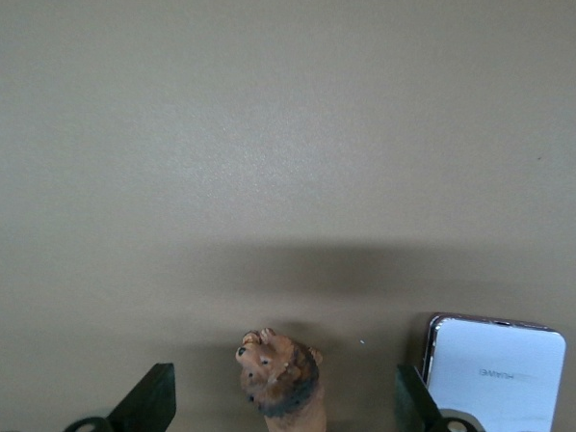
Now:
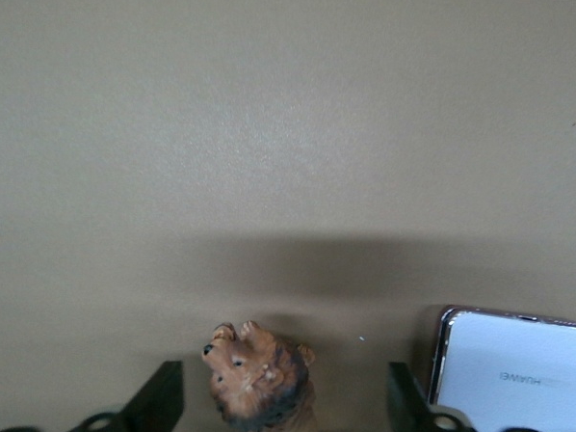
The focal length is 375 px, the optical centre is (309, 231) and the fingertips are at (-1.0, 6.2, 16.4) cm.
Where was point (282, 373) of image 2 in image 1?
[300, 369]
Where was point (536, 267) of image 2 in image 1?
[509, 279]
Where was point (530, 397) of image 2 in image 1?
[505, 390]
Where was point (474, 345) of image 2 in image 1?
[457, 346]
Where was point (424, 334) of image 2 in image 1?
[415, 337]
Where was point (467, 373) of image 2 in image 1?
[452, 370]
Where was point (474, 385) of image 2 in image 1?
[457, 380]
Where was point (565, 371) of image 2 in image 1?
[534, 367]
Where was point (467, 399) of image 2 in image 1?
[452, 392]
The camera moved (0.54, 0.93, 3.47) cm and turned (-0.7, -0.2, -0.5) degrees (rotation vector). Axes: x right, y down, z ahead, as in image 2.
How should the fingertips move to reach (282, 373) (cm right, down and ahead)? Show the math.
In image 1: (300, 369)
Lens distortion: small
With the camera's turn undone = (300, 369) rotated by (0.7, 0.2, 0.5) degrees = (300, 364)
Disparity in x = 300 - 282 = 18 px
Pixels from centre = 300 - 309 = -9 px
Depth = (focal length * move right - pixels from centre * move ahead) / disparity = (375 * 0.54 - (-9) * 3.47) / 18 = (202.5 - (-31.23)) / 18 = 233.73 / 18 = 13.0 cm
Right of the camera = (x - centre x) * depth / focal length = (282 - 309) * 13.0 / 375 = -0.9 cm
Down from the camera = (y - centre y) * depth / focal length = (373 - 231) * 13.0 / 375 = 4.9 cm
Offset = (right, down, depth) - fingertips = (-0.9, 4.9, 13.0) - (-1.0, 6.2, 16.4) = (0.1, -1.3, -3.4) cm
Is that point where the fingertips would close? maybe
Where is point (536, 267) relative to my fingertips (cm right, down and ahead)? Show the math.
In image 1: (509, 279)
Lens distortion: small
With the camera's turn undone = (509, 279) rotated by (0.7, 0.2, 0.5) degrees = (510, 276)
Disparity in x = 510 - 536 = -26 px
Pixels from centre = 510 - 309 = 201 px
Depth = (focal length * move right - pixels from centre * move ahead) / disparity = (375 * 0.54 - 201 * 3.47) / (-26) = (202.5 - 697.47) / (-26) = -494.97 / (-26) = 19.0 cm
Right of the camera = (x - centre x) * depth / focal length = (536 - 309) * 19.0 / 375 = 11.5 cm
Down from the camera = (y - centre y) * depth / focal length = (267 - 231) * 19.0 / 375 = 1.8 cm
Offset = (right, down, depth) - fingertips = (11.5, 1.8, 19.0) - (-1.0, 6.2, 16.4) = (12.5, -4.4, 2.6) cm
Is that point where the fingertips would close? no
